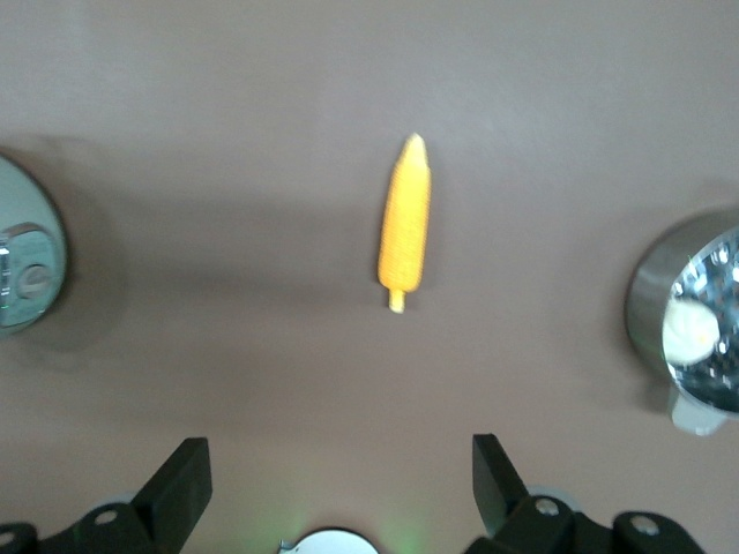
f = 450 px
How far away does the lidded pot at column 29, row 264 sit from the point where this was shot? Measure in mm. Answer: 495 millimetres
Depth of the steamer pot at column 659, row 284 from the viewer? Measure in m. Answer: 0.507 metres
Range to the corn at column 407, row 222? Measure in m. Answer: 0.517 metres
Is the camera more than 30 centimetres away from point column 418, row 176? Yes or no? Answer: yes
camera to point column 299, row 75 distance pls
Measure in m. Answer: 0.515 metres
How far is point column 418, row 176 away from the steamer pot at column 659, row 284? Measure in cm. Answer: 30.3 centimetres
